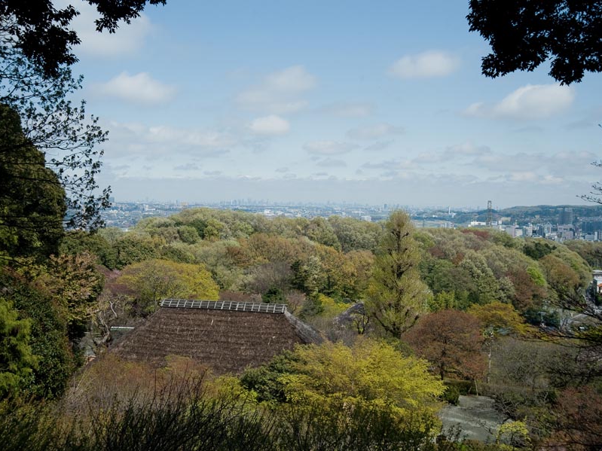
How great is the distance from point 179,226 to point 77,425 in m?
37.6

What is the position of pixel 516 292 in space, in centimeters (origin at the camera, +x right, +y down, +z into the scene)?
(1525, 475, 3336)

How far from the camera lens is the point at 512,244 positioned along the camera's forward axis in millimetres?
48436

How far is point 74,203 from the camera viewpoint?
18.3 ft

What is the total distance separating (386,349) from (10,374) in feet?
23.5

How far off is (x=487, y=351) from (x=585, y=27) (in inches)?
841

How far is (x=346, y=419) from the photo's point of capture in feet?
18.1

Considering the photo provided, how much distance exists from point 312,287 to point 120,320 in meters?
12.8

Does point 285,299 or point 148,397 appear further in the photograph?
point 285,299

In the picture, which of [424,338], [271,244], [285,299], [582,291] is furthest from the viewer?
[271,244]

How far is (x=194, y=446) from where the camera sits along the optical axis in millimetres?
4175

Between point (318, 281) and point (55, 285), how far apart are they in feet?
68.6

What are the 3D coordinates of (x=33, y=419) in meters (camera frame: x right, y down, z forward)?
(-2.67, 1.94, 4.56)

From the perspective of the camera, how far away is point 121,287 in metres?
21.3

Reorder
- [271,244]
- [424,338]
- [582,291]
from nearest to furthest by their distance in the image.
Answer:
[582,291]
[424,338]
[271,244]

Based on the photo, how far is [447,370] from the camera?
61.9ft

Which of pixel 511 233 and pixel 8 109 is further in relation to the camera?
pixel 511 233

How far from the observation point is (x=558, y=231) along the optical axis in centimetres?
3593

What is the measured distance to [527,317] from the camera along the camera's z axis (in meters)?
32.0

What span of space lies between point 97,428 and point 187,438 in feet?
4.47

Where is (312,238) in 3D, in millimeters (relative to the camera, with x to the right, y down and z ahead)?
(1116, 1289, 46712)

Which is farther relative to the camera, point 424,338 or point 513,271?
point 513,271

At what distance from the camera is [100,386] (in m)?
8.58
